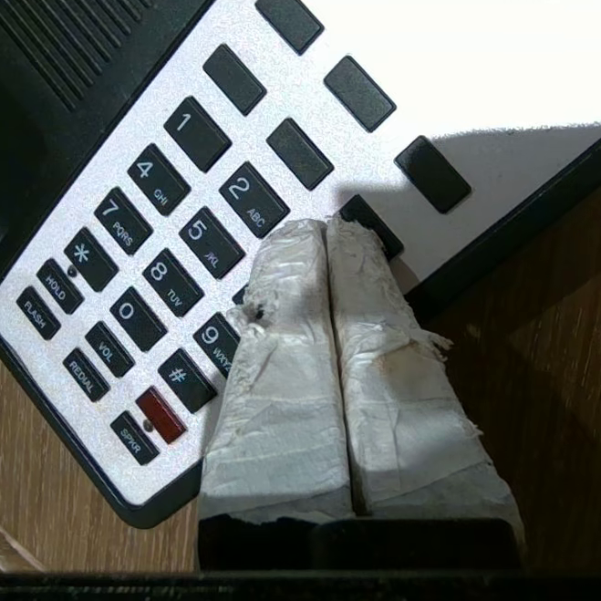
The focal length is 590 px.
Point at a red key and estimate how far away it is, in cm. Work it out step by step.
Position in the image: (170, 429)
Opposite edges: (143, 393), (177, 437)
Span in the image = sqrt((177 - 143)**2 + (437 - 393)**2) = 56 px
Real span ~ 1.4 cm
Distance = focal length * real span / span in the image = 590 * 1.4 / 56 = 14.8 cm
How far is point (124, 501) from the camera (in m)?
0.167
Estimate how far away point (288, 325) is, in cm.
8.7
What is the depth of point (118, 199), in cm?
14.1
